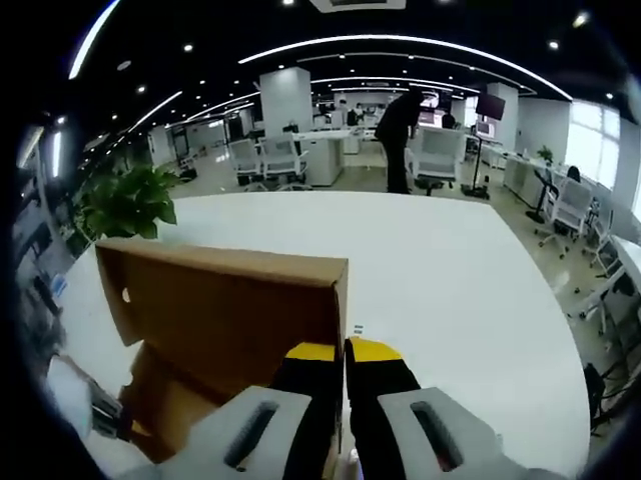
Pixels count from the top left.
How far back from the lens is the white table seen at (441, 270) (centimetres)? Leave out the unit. 42.3
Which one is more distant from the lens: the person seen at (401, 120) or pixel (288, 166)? pixel (288, 166)
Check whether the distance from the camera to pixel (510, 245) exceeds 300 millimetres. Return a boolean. true
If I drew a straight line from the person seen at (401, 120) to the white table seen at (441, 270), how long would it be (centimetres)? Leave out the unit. 228.1
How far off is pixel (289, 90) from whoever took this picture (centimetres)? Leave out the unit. 403.5
